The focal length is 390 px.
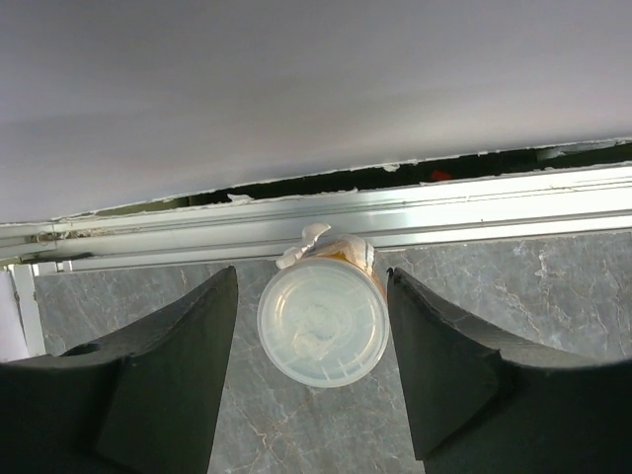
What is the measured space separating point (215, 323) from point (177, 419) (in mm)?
35

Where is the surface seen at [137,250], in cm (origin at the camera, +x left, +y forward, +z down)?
(18.8, 40.6, 1.3)

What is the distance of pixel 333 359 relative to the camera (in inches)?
7.51

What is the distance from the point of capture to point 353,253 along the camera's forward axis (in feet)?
0.77

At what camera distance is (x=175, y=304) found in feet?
0.35

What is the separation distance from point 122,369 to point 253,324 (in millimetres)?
294

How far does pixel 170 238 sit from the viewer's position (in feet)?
1.31

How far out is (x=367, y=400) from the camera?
34.0 centimetres

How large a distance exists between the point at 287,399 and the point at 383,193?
21.0 centimetres

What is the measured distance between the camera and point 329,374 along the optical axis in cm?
19.2

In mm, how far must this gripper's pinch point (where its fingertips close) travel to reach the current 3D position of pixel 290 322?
51

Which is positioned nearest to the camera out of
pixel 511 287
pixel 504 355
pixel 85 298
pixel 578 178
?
pixel 504 355

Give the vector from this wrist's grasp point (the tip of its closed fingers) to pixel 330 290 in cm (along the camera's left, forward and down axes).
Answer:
(-0.9, 3.7, 0.8)

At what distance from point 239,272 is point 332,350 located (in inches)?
6.88

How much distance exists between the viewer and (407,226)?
35.7 cm

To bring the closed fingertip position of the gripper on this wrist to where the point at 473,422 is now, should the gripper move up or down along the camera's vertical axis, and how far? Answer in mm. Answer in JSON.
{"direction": "down", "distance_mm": 17}

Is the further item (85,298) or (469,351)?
(85,298)

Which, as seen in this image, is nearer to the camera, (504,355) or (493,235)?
(504,355)

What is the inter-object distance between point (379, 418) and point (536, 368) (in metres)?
0.32

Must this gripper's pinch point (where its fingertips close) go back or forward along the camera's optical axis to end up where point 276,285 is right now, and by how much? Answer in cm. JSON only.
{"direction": "forward", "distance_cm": 4.1}

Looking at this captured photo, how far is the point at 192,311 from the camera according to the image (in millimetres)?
100

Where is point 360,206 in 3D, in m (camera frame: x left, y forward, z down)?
(-0.043, 0.369, -0.030)

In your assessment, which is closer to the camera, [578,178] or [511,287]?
[511,287]

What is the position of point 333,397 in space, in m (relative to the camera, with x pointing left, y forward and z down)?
(-0.016, 0.344, 0.142)

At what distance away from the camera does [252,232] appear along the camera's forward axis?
38.4 centimetres

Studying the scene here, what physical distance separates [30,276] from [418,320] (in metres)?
0.43

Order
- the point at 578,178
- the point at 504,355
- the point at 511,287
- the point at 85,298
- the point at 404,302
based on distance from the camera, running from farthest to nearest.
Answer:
1. the point at 85,298
2. the point at 578,178
3. the point at 511,287
4. the point at 404,302
5. the point at 504,355
